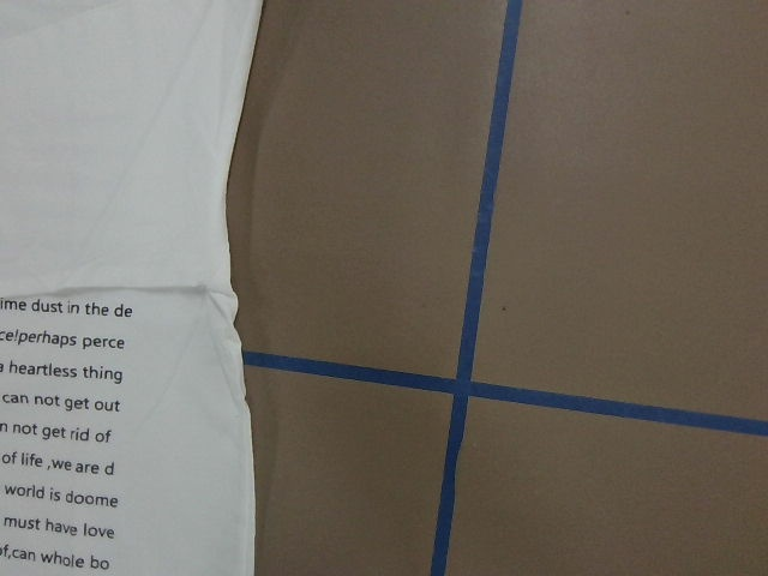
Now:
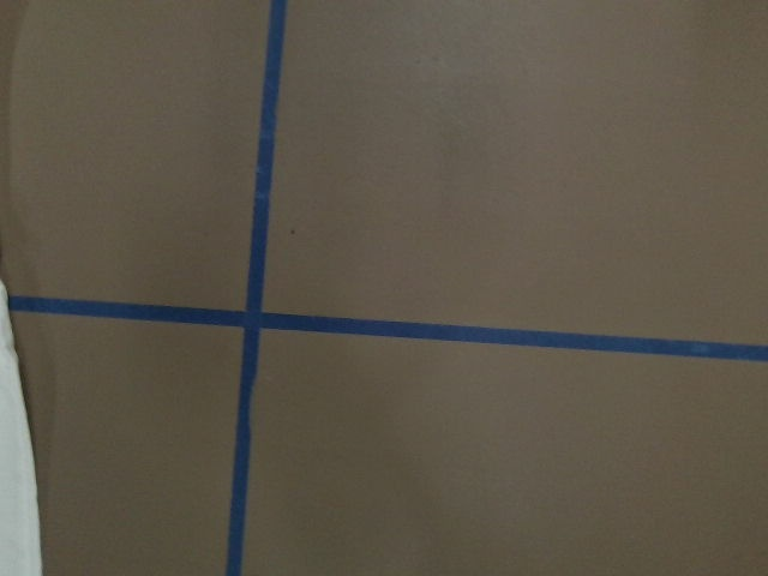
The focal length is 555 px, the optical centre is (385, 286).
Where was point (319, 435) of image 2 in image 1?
[518, 499]
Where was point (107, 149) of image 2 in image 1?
[340, 225]
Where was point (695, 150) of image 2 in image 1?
out of view
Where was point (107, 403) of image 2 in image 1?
[323, 455]
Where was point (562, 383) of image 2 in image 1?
out of view
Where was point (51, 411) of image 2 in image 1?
[271, 459]
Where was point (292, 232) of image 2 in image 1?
[503, 309]
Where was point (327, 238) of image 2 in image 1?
[535, 316]
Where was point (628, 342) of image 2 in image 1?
out of view
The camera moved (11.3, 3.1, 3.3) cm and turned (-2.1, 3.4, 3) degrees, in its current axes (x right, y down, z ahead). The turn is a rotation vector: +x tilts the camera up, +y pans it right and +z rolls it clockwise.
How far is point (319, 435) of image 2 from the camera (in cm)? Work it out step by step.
In image 1: (518, 499)
Lens distortion: small
With the camera's turn undone = (518, 499) rotated by (2.1, -3.4, -3) degrees = (492, 467)
Disparity in x = 492 - 319 = 173 px
Pixels from centre = 492 - 385 = 107 px
Depth = (focal length · move right - pixels from centre · move ahead) / disparity = (555 · 11.3 - 107 · 3.3) / 173 = (6271.5 - 353.1) / 173 = 5918.4 / 173 = 34.2 cm
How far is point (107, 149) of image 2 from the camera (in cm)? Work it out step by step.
In image 1: (340, 225)
Lens distortion: small
With the camera's turn undone = (340, 225) rotated by (2.1, -3.4, -3) degrees = (303, 207)
Disparity in x = 303 - 107 = 196 px
Pixels from centre = 303 - 385 = -82 px
Depth = (focal length · move right - pixels from centre · move ahead) / disparity = (555 · 11.3 - (-82) · 3.3) / 196 = (6271.5 - (-270.6)) / 196 = 6542.1 / 196 = 33.4 cm
